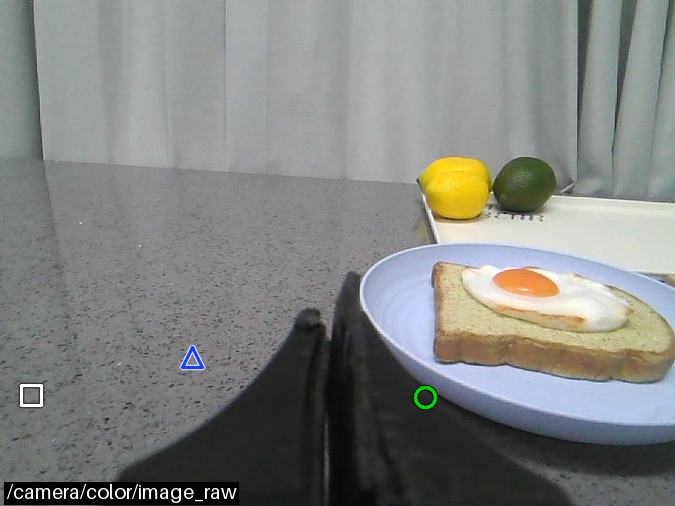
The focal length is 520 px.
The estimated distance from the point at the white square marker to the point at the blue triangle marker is 82 mm.
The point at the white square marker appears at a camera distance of 269 mm.
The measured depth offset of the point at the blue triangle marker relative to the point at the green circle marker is 226 mm.
